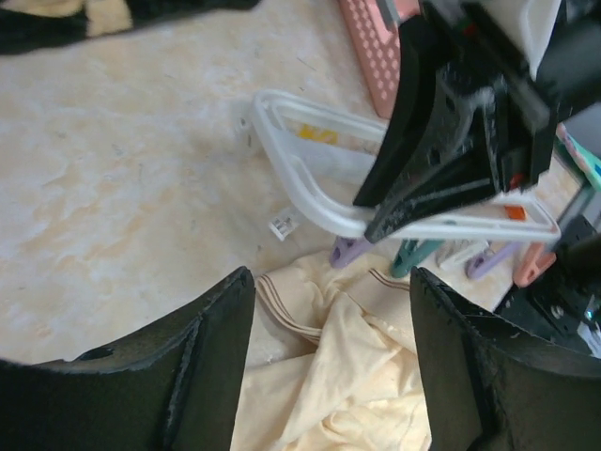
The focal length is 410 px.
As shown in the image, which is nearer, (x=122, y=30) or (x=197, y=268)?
(x=197, y=268)

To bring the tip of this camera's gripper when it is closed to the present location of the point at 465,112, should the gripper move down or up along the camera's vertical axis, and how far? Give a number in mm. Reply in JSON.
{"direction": "up", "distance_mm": 62}

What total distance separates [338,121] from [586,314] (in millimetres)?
383

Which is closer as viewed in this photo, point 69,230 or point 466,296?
point 69,230

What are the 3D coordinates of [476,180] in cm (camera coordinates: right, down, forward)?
(9.3, -2.4, 20.8)

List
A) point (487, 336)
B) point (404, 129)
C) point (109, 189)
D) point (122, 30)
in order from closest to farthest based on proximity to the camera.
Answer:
1. point (487, 336)
2. point (404, 129)
3. point (109, 189)
4. point (122, 30)

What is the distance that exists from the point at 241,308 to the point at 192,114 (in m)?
0.27

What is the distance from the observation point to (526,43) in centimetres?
14.2

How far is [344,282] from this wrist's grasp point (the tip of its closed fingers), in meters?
0.19

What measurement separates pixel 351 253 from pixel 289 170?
70mm

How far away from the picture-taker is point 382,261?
0.36 metres

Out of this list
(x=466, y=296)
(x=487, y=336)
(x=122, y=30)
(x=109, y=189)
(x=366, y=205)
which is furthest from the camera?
(x=466, y=296)

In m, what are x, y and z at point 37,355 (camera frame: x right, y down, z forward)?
(-0.153, 0.076, 0.247)

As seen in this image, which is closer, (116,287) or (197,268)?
(116,287)

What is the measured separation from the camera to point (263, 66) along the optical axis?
16.49 inches

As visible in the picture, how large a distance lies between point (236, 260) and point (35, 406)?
27.3 cm

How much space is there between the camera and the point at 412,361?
0.922ft

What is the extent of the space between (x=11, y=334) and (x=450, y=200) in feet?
0.86

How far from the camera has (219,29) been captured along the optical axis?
0.41 meters

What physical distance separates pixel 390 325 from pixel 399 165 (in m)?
0.12

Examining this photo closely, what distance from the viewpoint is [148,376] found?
0.217 feet

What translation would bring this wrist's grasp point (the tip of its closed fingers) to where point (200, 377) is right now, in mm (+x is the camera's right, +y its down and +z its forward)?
(-33, 14, -58)

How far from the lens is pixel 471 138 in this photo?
0.17 meters

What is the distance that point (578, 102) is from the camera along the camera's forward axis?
0.17 m

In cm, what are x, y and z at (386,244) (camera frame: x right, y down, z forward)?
(8.3, 1.8, 38.3)

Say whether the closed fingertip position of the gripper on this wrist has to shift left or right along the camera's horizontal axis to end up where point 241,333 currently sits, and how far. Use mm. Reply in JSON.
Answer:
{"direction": "left", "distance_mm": 30}

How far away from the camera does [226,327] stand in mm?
113
